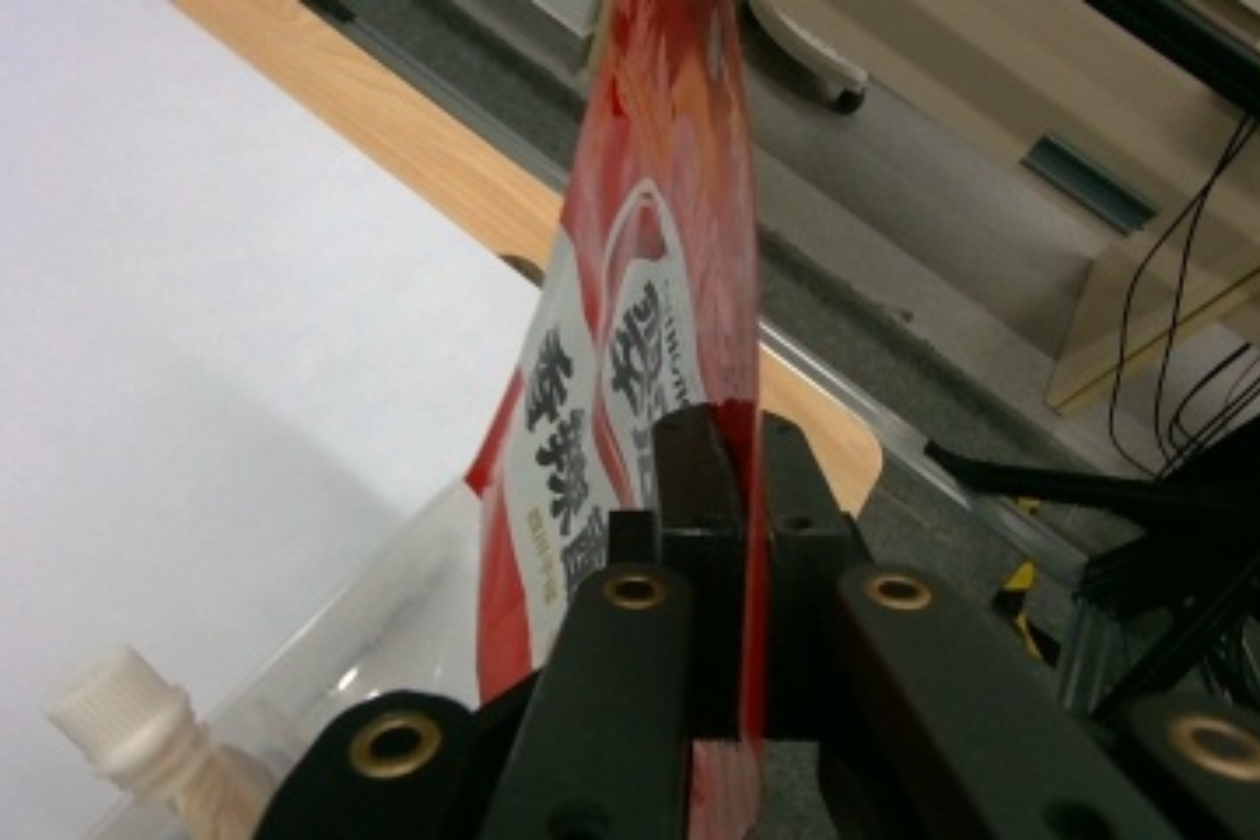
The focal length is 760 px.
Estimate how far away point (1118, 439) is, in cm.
148.6
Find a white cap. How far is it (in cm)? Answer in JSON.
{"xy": [120, 708], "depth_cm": 14.1}
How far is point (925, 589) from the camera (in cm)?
7.1
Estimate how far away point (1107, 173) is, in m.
1.19
